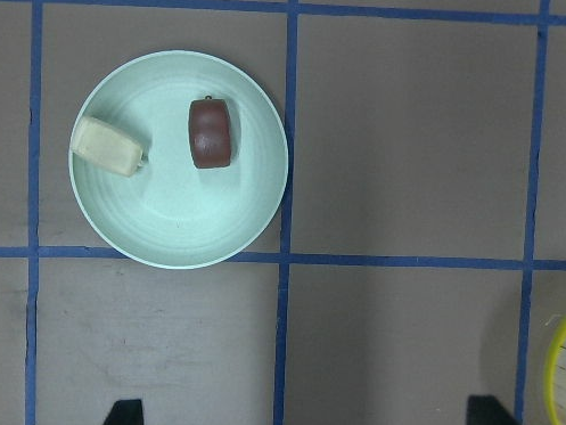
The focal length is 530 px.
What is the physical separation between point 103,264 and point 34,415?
163 mm

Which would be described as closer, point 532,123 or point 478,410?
point 478,410

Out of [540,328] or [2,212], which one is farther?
[540,328]

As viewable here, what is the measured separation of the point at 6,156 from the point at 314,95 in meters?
0.304

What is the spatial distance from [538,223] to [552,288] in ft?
0.220

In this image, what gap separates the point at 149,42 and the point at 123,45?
0.025 m

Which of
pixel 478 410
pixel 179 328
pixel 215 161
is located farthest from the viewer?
pixel 179 328

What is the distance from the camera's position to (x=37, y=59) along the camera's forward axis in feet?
1.629

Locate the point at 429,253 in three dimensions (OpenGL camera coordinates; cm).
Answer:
(14.5, -4.1, -52.7)

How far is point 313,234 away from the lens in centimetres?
51.9

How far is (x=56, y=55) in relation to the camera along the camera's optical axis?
49.8cm

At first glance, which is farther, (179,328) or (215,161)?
(179,328)

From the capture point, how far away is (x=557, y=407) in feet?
1.713

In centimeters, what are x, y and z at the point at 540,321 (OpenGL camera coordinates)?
(25.7, -11.0, -53.6)

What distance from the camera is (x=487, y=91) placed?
0.526 metres

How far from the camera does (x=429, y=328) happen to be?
52.9cm

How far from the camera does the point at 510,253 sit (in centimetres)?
53.2

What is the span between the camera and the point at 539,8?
52.7 centimetres

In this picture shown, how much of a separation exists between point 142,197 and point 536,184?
1.272ft

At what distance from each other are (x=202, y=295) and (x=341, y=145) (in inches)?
7.89

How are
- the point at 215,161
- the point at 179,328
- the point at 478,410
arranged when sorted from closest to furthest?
the point at 478,410, the point at 215,161, the point at 179,328

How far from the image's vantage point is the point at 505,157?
1.736 feet

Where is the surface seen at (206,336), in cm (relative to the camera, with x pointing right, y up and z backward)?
(-7.5, -12.2, -51.5)
